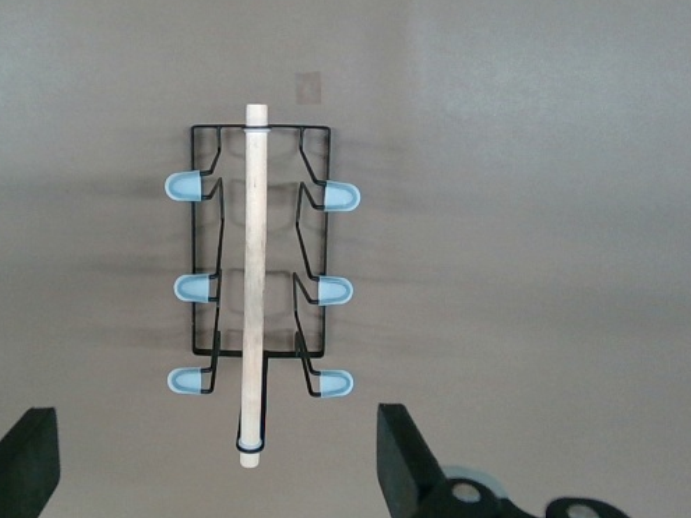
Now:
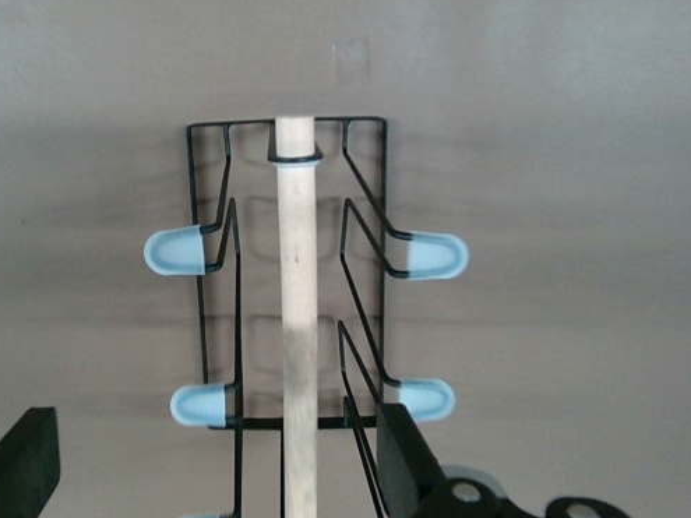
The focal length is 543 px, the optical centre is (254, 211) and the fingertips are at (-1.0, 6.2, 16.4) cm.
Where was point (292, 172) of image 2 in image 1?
[253, 136]
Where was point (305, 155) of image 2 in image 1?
[262, 125]
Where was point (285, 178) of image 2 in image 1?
[249, 136]
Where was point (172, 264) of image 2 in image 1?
[181, 194]
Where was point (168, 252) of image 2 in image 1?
[179, 186]
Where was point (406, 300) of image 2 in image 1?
[343, 262]
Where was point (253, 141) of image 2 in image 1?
[237, 140]
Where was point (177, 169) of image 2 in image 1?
[182, 157]
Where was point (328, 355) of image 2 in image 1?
[285, 301]
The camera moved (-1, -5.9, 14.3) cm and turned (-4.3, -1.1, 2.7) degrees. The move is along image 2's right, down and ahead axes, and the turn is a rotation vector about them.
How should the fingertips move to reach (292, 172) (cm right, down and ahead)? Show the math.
Match in image 1: (253, 136)
Lens distortion: small
With the camera's turn undone = (253, 136) rotated by (4.3, 1.1, -2.7) degrees = (259, 94)
Disparity in y = 94 - 172 = -78 px
Pixels from centre = 94 - 211 = -117 px
Depth = (focal length * move down - pixels from centre * move ahead) / disparity = (543 * (-5.9) - (-117) * 14.3) / (-78) = (-3203.7 - (-1673.1)) / (-78) = -1530.6 / (-78) = 19.6 cm
Right of the camera = (x - centre x) * depth / focal length = (292 - 254) * 19.6 / 543 = 1.4 cm
Down from the camera = (y - centre y) * depth / focal length = (172 - 211) * 19.6 / 543 = -1.4 cm
Offset = (right, down, depth) - fingertips = (1.4, -1.4, 19.6) - (-1.0, 6.2, 16.4) = (2.4, -7.6, 3.2) cm
Is that point where the fingertips would close? no
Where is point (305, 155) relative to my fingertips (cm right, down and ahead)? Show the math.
Match in image 1: (262, 125)
Lens distortion: small
With the camera's turn undone = (262, 125) rotated by (4.3, 1.1, -2.7) degrees = (268, 82)
Disparity in y = 82 - 155 = -73 px
Pixels from centre = 82 - 211 = -129 px
Depth = (focal length * move down - pixels from centre * move ahead) / disparity = (543 * (-5.9) - (-129) * 14.3) / (-73) = (-3203.7 - (-1844.7)) / (-73) = -1359 / (-73) = 18.6 cm
Right of the camera = (x - centre x) * depth / focal length = (305 - 254) * 18.6 / 543 = 1.7 cm
Down from the camera = (y - centre y) * depth / focal length = (155 - 211) * 18.6 / 543 = -1.9 cm
Offset = (right, down, depth) - fingertips = (1.7, -1.9, 18.6) - (-1.0, 6.2, 16.4) = (2.7, -8.1, 2.2) cm
Is that point where the fingertips would close? no
